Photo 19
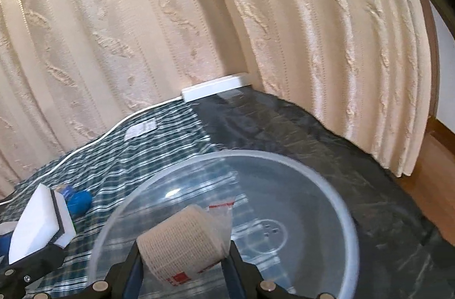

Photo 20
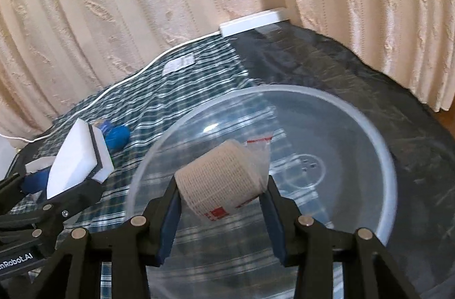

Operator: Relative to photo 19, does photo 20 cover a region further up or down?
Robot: down
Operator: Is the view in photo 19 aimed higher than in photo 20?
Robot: yes
